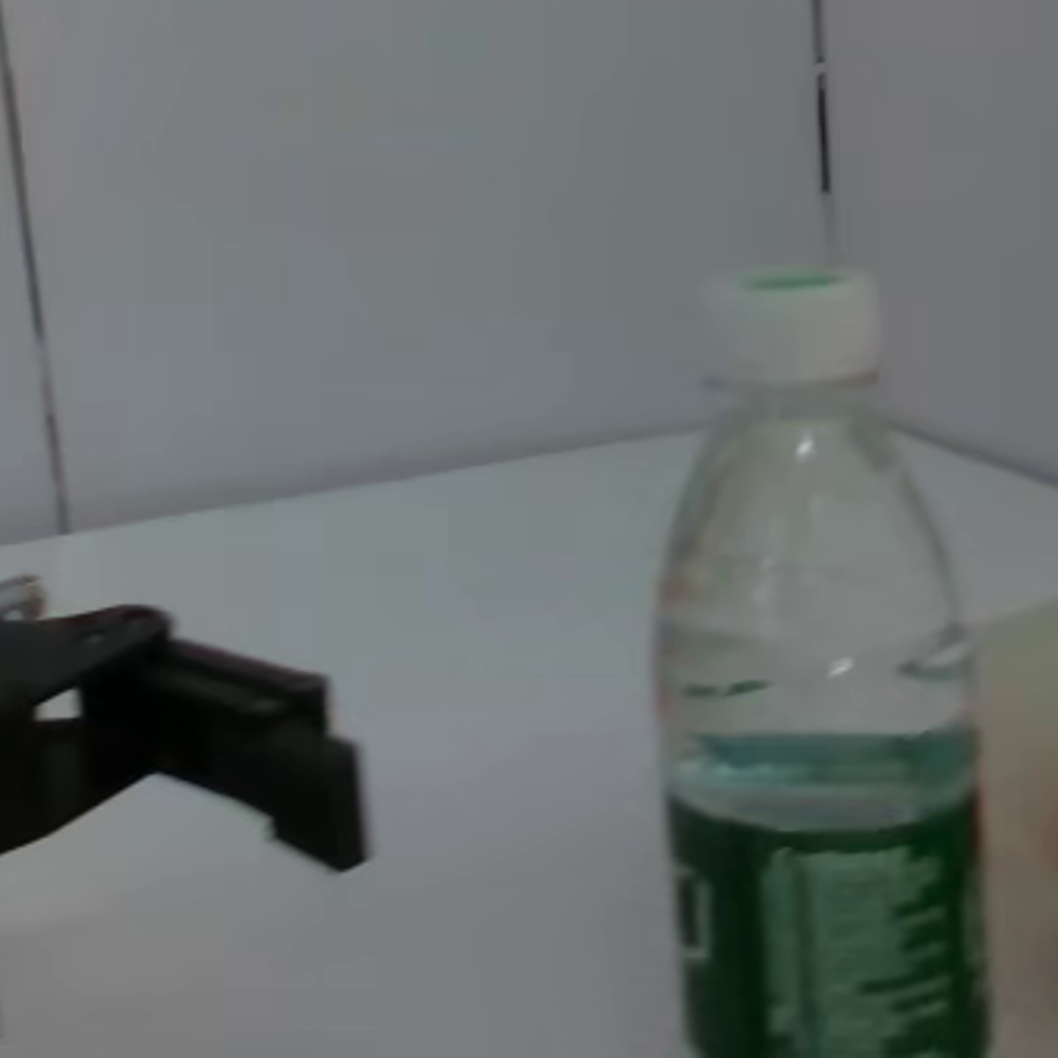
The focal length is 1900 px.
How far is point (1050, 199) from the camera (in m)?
0.817
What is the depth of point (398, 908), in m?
0.496
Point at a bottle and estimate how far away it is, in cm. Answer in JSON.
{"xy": [804, 716], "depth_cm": 34.9}
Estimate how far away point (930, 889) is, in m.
0.351
